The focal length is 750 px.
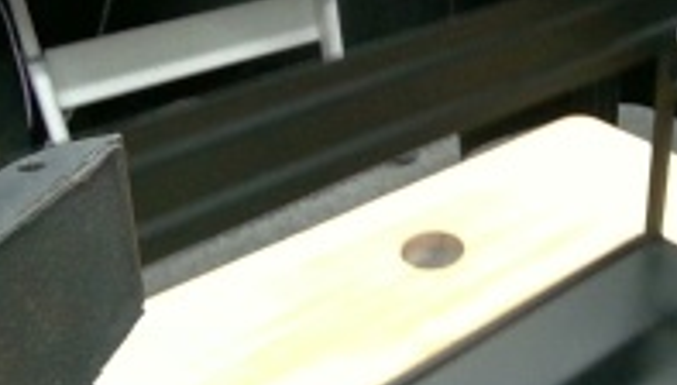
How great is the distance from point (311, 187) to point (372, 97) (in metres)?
0.05

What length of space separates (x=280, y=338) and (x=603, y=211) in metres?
0.25

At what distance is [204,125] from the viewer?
286 millimetres

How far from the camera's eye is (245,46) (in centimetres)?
185.3

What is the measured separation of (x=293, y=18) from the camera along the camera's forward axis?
186.4 centimetres

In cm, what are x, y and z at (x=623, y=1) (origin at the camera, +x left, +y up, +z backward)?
(-15.2, 10.1, -37.7)

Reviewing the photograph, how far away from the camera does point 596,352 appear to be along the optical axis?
0.42 meters

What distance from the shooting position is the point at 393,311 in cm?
48.0

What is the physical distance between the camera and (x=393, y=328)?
469 mm

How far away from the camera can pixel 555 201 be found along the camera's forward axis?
0.56m

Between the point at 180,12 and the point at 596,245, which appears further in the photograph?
the point at 180,12

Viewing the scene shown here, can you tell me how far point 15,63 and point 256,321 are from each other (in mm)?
1599

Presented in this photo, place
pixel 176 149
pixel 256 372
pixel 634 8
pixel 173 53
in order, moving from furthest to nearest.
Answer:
pixel 173 53 > pixel 256 372 > pixel 634 8 > pixel 176 149

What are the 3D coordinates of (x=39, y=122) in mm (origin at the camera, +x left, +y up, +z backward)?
(731, 179, -1924)

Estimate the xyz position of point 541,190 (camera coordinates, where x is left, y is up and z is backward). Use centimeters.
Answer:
(-15.9, 0.1, -57.1)

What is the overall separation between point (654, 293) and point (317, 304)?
21.2 cm

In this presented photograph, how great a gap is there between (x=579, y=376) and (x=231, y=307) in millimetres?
222

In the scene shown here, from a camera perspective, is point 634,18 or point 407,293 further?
point 407,293

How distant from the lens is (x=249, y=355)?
1.527 ft

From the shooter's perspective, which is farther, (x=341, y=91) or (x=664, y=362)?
(x=664, y=362)

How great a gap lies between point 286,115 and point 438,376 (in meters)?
0.19

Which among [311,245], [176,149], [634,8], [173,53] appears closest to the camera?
[176,149]

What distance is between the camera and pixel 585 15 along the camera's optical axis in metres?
0.37
